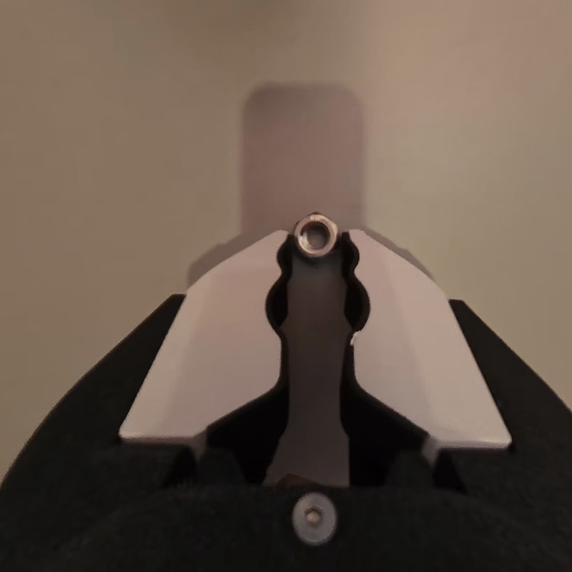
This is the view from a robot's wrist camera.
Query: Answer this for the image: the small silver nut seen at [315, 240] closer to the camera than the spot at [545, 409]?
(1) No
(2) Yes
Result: 1
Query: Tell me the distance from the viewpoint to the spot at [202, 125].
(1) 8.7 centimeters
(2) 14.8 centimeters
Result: 2
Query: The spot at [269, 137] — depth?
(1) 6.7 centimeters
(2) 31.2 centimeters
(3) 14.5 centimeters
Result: 3
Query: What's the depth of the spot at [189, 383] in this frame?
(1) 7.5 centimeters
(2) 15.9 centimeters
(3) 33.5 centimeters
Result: 1
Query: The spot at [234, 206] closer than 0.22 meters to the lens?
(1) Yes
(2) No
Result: 1
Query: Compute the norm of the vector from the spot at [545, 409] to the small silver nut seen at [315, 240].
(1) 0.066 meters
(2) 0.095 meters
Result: 2
